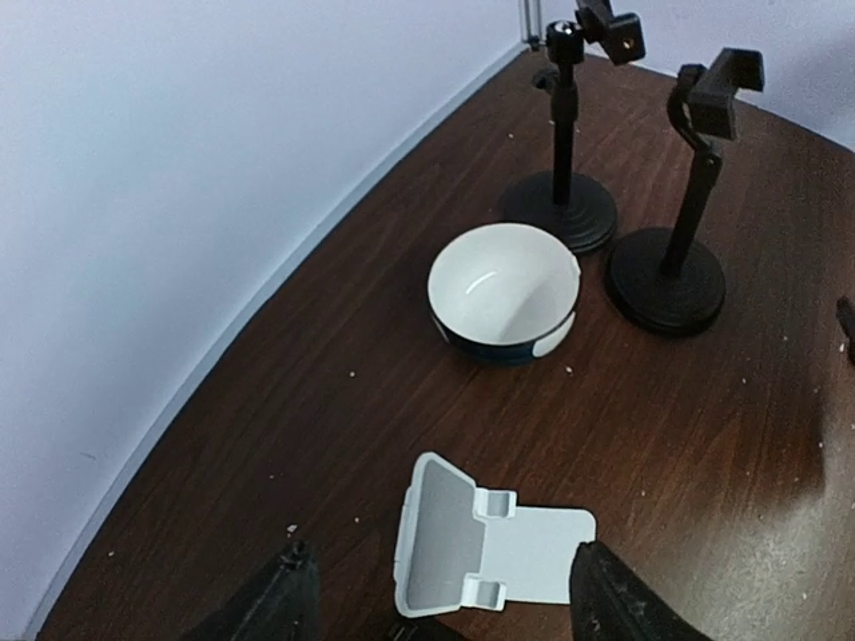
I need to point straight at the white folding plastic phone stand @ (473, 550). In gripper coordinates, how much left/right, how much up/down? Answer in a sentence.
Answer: It's 0.6 inches to the right and 3.9 inches down.
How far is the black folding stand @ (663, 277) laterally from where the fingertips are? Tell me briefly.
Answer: Just about 7.4 inches to the right.
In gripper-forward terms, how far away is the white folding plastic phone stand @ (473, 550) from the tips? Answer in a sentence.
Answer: I'd say 3.2 inches.
